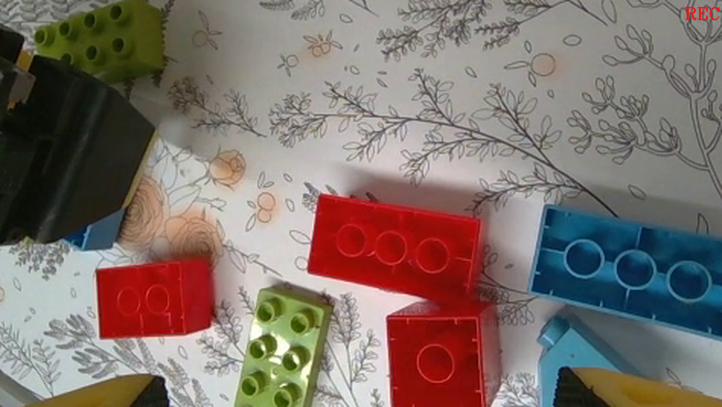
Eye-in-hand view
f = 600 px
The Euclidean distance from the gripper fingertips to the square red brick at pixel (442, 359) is 10.9 centimeters.
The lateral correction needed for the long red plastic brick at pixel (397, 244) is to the right.
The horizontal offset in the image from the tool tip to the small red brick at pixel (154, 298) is 8.8 centimeters left.
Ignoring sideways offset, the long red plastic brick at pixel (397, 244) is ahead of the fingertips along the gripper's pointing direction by 12.2 centimeters.
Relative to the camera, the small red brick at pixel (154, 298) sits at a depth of 26.0 centimeters.
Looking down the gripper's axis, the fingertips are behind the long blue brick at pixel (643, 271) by 9.1 centimeters.
